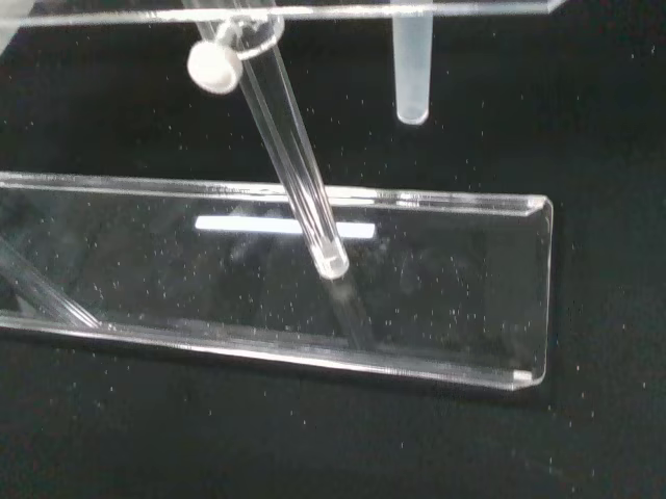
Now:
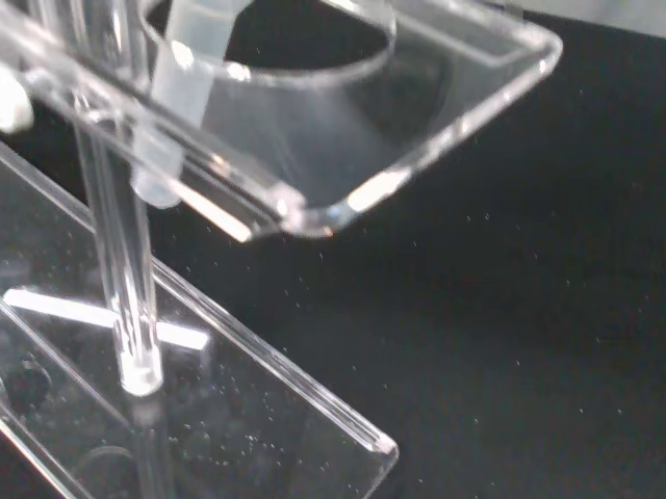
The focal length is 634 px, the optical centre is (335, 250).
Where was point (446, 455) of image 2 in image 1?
[645, 297]
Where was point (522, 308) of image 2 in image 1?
out of view
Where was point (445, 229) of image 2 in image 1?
[610, 71]
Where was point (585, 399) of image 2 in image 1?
out of view
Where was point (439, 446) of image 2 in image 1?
[636, 290]
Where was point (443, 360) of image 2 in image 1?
[628, 207]
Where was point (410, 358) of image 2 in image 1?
[592, 212]
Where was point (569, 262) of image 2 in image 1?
out of view
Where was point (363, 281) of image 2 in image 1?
[531, 147]
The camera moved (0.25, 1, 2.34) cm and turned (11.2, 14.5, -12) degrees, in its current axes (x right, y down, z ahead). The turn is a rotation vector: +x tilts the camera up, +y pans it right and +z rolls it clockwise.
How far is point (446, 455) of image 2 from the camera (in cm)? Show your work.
Same point in image 1: (645, 297)
Lens distortion: small
Corrected for the turn = (645, 297) rotated by (-11.2, -14.5, 12) degrees = (446, 461)
Parallax in y = 461 - 455 = 6 px, too small to triangulate
Depth ~ 26.3 cm
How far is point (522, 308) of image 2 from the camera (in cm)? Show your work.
Same point in image 1: out of view, so can't triangulate
Depth ~ 32.7 cm
